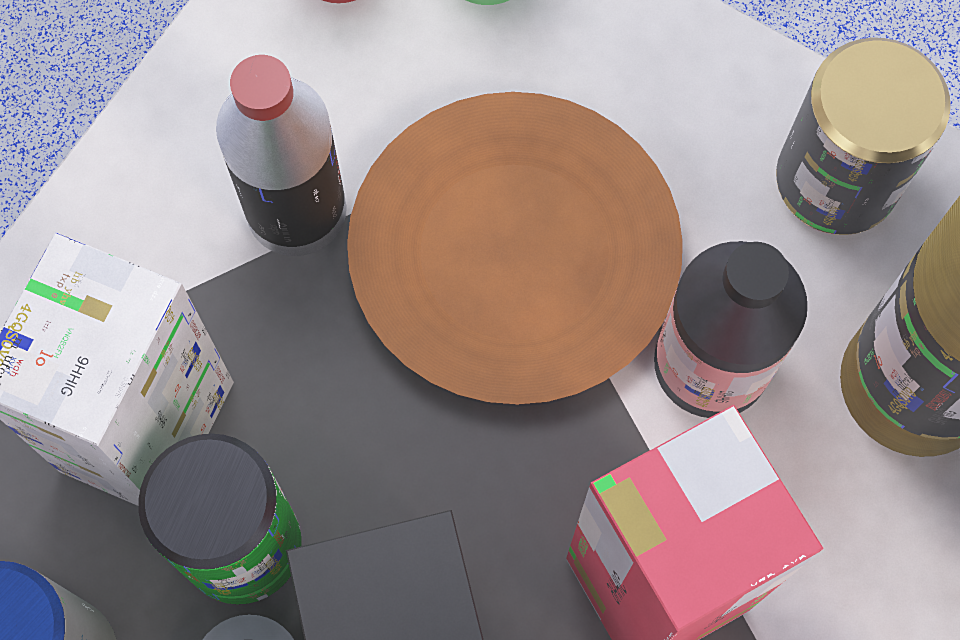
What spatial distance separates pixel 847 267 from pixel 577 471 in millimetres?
202

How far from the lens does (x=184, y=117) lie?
3.058 feet

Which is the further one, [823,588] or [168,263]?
[168,263]

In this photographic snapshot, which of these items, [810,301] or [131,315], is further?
[810,301]

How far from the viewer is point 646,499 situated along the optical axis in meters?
0.662

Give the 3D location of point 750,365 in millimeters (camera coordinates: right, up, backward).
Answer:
(136, -23, -776)

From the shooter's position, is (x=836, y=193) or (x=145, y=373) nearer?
(x=145, y=373)

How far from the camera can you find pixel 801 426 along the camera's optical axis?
871 millimetres

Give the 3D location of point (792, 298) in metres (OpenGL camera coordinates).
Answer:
(0.156, 0.011, -0.769)

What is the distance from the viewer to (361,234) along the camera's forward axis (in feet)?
2.922

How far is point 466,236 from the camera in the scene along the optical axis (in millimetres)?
903

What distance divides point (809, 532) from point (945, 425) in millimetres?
181

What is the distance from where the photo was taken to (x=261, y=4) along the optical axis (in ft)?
3.140

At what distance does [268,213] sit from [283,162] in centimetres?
6.0

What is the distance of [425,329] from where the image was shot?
0.877 meters

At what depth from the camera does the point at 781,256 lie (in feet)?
2.440

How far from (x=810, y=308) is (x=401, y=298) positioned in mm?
237
